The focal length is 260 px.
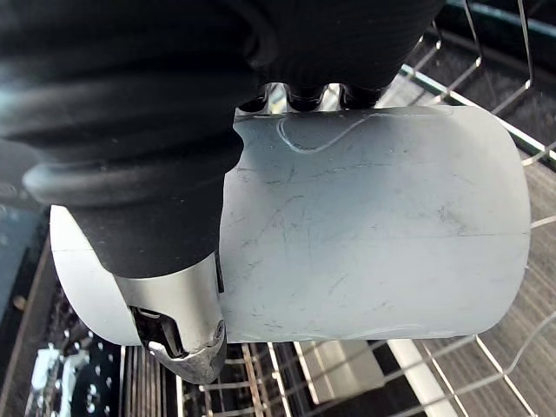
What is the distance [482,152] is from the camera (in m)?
0.087

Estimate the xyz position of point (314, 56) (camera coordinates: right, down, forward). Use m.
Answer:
(0.010, -0.039, 0.063)

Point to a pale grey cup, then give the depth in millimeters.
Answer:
(373,225), 83 millimeters

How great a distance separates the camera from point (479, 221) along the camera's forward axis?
83mm

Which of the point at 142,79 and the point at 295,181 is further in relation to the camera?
the point at 295,181

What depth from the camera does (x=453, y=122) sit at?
0.299 ft

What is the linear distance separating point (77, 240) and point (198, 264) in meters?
0.052

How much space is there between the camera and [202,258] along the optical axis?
0.064m

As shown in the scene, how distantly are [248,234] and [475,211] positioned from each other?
2.84 inches

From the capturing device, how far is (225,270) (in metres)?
0.086

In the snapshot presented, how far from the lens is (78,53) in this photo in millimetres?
35

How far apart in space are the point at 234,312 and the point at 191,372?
0.021 meters

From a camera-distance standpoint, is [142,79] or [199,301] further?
[199,301]

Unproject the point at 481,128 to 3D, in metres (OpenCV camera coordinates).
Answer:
(0.073, -0.031, 0.091)

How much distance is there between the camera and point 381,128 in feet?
0.295

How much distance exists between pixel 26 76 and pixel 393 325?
0.363ft

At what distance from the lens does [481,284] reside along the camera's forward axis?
0.285 ft

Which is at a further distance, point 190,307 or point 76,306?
point 76,306
